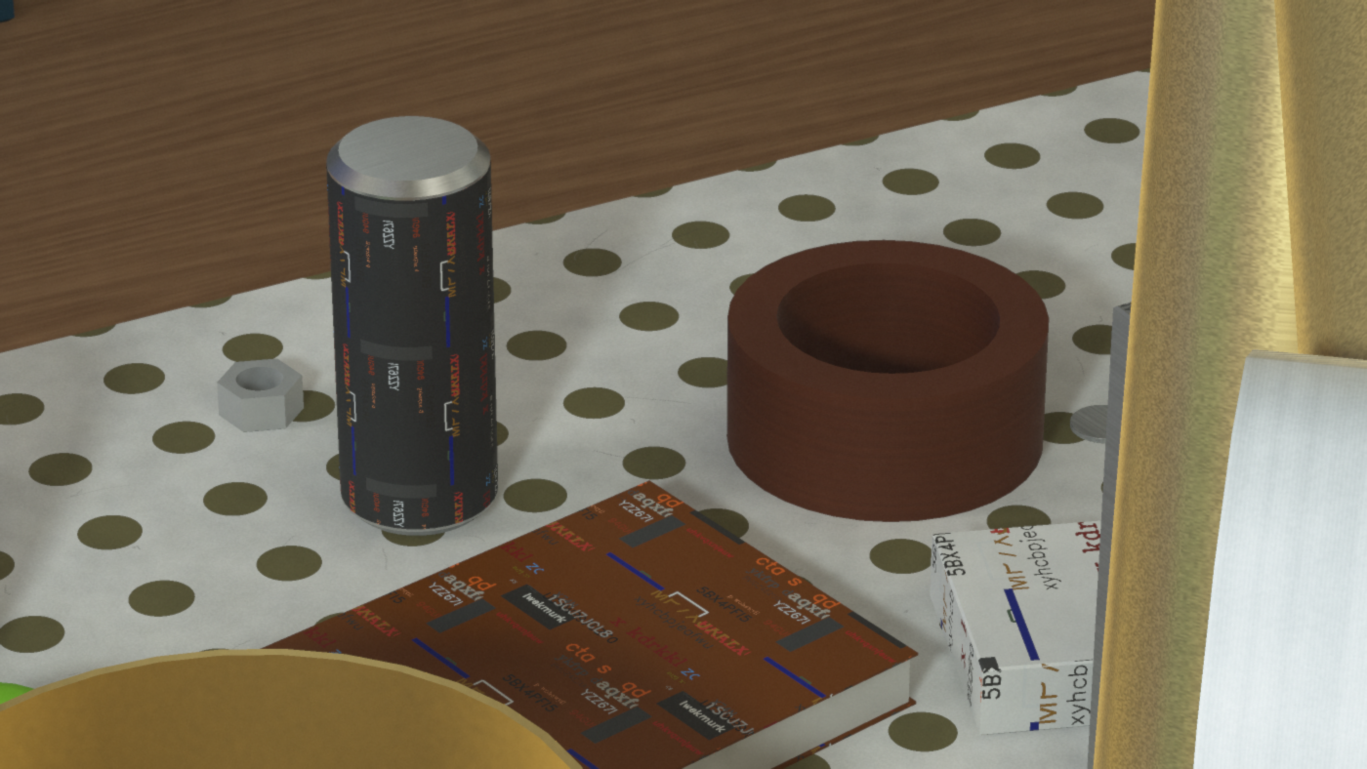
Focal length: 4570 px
What's the range from the camera to the can at (413,324)? (Unit: meters)
1.48
What's the distance to the book at (641,641) from the camera position? (Unit: meters)
1.43
The surface at (585,166) or the surface at (909,664), which one's closer?
surface at (909,664)
At what distance from the camera does the surface at (1209,503) appear? (Unit: meters)
0.97
Depth ordering question: the surface at (1122,540) in front of the surface at (963,607) relative to the camera? Yes or no?
Yes.
What depth does the camera see the nut at (260,395) at? (Unit: meters)
1.58
How far off is the surface at (1133,619) from whoever took this picture? (Unit: meters)
0.99
The surface at (967,307) — depth? (Unit: meters)
1.58
